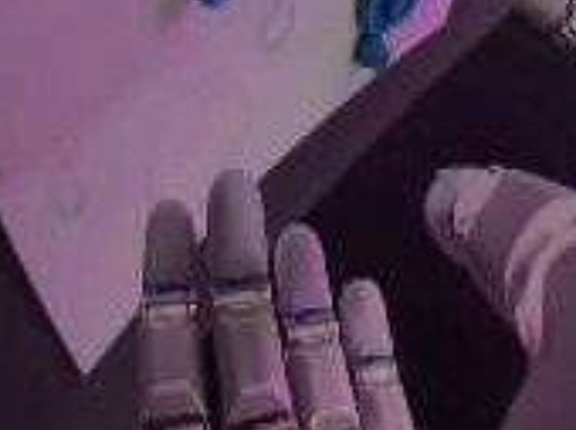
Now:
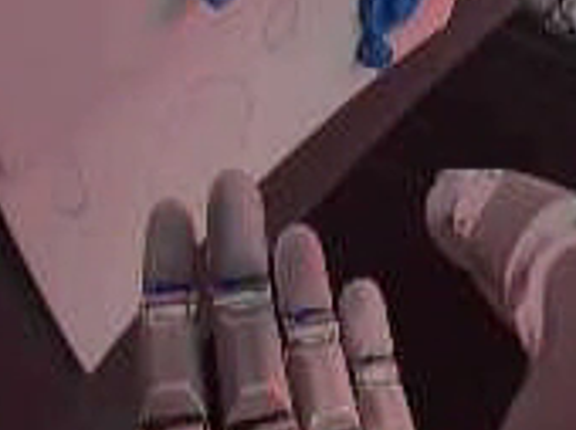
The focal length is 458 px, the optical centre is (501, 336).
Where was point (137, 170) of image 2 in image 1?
[134, 171]
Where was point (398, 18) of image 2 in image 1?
[395, 18]
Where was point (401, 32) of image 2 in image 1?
[399, 31]
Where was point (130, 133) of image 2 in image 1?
[127, 134]
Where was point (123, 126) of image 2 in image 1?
[120, 127]
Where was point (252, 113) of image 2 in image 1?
[250, 113]
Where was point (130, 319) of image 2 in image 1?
[129, 320]
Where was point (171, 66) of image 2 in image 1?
[168, 66]
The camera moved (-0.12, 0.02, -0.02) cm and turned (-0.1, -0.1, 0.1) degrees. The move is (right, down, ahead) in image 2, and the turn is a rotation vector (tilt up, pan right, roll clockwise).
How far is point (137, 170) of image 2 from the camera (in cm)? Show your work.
Same point in image 1: (134, 171)
Lens distortion: too large to triangulate
Estimated depth ≈ 14.4 cm
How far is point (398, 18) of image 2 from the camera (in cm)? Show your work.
Same point in image 1: (395, 18)
Lens distortion: too large to triangulate
Estimated depth ≈ 27.0 cm
